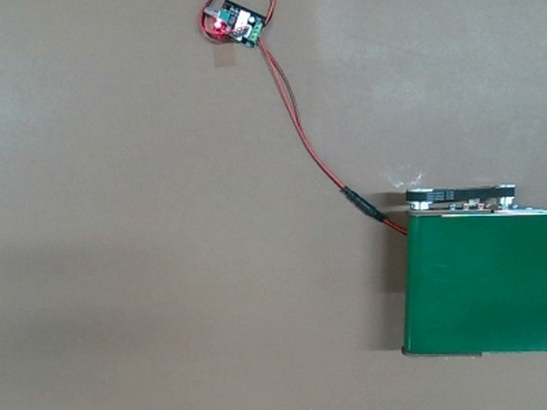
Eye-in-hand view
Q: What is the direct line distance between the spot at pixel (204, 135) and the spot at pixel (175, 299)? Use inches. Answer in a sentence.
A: Measured in 3D, the distance from the spot at pixel (204, 135) to the spot at pixel (175, 299) is 7.7 inches.
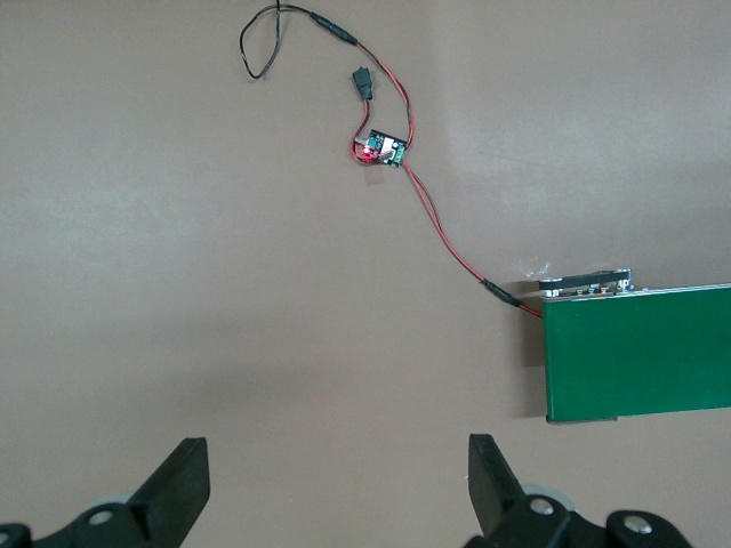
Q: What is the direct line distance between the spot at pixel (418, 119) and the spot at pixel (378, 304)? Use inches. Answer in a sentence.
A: Measured in 3D, the distance from the spot at pixel (418, 119) to the spot at pixel (378, 304) is 9.7 inches.
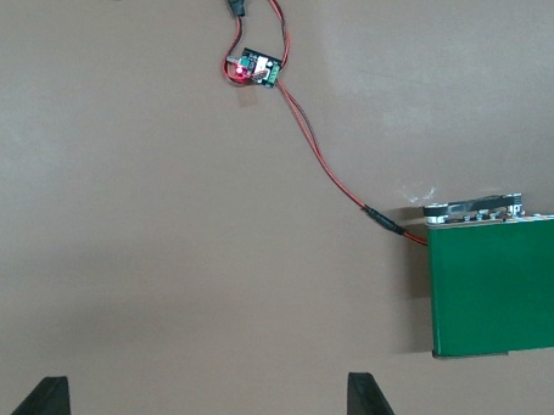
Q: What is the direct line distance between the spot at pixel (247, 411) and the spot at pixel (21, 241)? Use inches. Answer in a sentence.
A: Measured in 3D, the distance from the spot at pixel (247, 411) to the spot at pixel (21, 241) is 14.6 inches.
